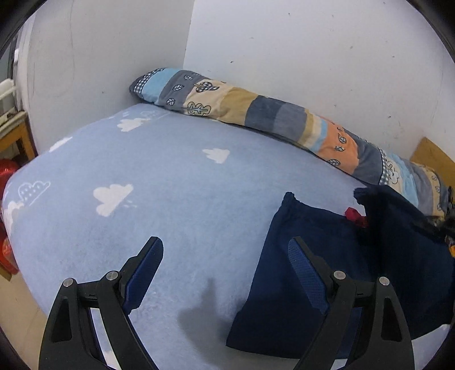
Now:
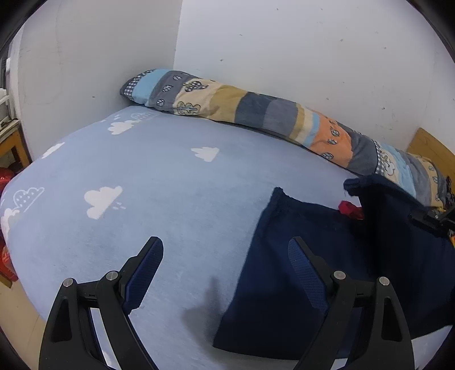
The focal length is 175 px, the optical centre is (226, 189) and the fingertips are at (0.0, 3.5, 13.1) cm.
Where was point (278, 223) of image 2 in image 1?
[289, 227]
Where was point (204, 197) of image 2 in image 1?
[217, 200]
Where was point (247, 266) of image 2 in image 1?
[260, 269]
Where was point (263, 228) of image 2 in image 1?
[275, 232]
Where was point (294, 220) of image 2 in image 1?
[304, 224]
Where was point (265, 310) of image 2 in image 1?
[276, 311]
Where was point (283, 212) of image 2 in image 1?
[294, 217]
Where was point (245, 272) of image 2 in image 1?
[258, 274]
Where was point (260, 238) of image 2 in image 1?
[272, 241]
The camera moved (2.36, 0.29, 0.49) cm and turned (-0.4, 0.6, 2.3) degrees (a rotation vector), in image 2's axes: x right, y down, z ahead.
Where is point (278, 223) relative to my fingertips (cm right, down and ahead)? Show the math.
In image 1: (289, 227)
Lens distortion: too large to triangulate
Estimated depth ≈ 30.4 cm
Right of the camera ≈ 9.5 cm
Down from the camera ≈ 6.2 cm
Offset = (right, down, depth) − fingertips = (9.5, 6.2, 30.4) − (0.0, 3.5, 13.1) = (9.5, 2.7, 17.3) cm
Would the fingertips close on that exact spot? no
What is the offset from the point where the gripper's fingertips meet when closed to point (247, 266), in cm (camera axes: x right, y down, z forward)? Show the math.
In image 1: (260, 269)
Lens distortion: too large to triangulate
Estimated depth ≈ 24.2 cm
Right of the camera ≈ 3.1 cm
Down from the camera ≈ 11.5 cm
Offset = (right, down, depth) − fingertips = (3.1, 11.5, 24.2) − (0.0, 3.5, 13.1) = (3.1, 8.0, 11.1) cm
Would the fingertips close on that exact spot? no
